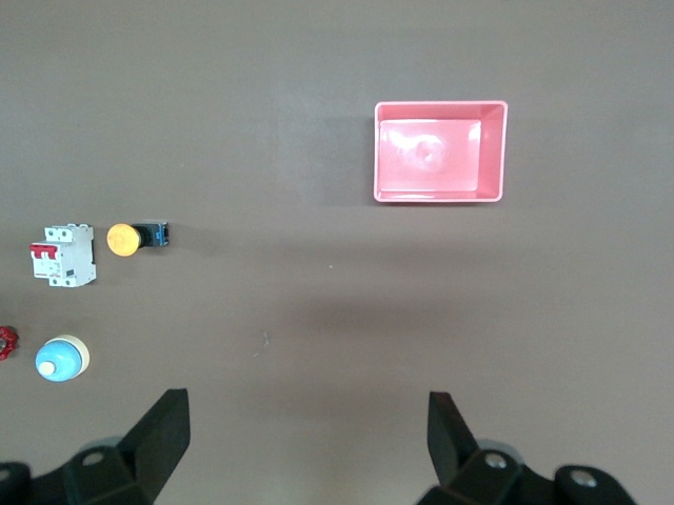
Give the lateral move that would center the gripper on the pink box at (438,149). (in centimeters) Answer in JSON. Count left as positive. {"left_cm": -14.0}
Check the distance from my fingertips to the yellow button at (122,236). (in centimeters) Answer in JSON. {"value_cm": 40.7}
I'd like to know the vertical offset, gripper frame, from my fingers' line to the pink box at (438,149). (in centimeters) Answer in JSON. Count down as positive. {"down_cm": -15.0}
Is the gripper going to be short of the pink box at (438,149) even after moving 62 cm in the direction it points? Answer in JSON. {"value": false}
